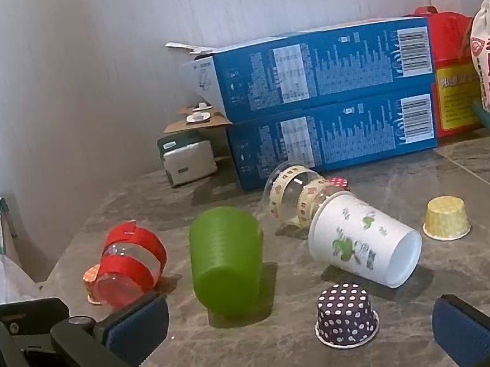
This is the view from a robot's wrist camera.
**Sliding the white printed paper cup at [351, 235] straight sideways out of the frame, which way is the shorter trip, right or left?
A. right
B. left**
A.

**Want the white printed paper cup at [351, 235] farther from the image centre? Push it from which side, right or left?
A. left
B. right**
A.

